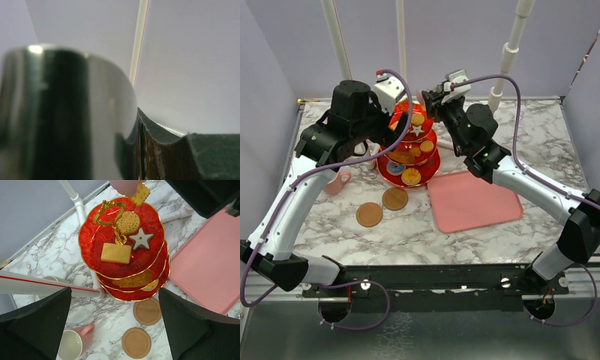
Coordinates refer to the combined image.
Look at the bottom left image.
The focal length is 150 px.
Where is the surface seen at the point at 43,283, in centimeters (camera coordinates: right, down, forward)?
(-11.2, 1.7, 21.0)

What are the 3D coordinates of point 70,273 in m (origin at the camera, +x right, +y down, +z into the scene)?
(-0.190, 0.008, 0.547)

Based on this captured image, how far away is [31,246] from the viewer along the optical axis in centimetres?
60.8

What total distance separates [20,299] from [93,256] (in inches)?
18.04

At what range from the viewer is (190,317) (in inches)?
3.21

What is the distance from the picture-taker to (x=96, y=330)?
49.0 cm

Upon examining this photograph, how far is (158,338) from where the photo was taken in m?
0.45

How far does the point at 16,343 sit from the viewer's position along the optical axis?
72 millimetres

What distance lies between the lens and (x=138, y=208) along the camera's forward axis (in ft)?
0.92

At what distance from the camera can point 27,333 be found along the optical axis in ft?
0.26

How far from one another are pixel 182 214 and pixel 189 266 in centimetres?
17.3

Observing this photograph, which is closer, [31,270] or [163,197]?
[163,197]

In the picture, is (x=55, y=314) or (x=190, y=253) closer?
(x=55, y=314)

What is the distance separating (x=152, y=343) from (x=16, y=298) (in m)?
0.54

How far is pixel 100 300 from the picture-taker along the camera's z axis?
0.51 meters

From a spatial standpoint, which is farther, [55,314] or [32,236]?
[32,236]

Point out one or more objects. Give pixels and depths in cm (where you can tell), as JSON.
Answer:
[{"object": "round cookie", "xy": [128, 222], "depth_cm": 28.4}, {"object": "thin scalloped biscuit", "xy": [141, 193]}, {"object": "star cookie", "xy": [141, 239], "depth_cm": 27.3}, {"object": "translucent red three-tier stand", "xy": [112, 236], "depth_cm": 29.4}, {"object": "rectangular biscuit", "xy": [116, 253], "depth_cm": 27.9}, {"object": "pale green mug", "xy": [52, 279]}]

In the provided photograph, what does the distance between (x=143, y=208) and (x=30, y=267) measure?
52.4 centimetres
